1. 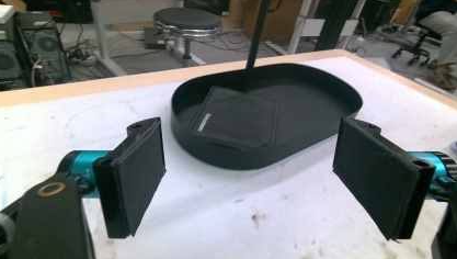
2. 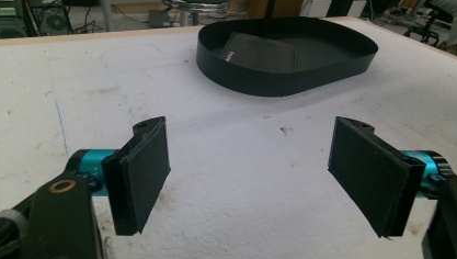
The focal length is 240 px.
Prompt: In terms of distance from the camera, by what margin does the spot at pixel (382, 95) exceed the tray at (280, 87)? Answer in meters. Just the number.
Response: 0.045

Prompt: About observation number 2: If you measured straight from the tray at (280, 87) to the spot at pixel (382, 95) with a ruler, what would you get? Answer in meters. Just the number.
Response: 0.148

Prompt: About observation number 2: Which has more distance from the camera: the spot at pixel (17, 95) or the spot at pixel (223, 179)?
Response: spot at pixel (17, 95)

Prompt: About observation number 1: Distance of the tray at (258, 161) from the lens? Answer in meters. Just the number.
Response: 0.244

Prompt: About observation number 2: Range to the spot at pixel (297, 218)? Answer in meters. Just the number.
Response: 0.156

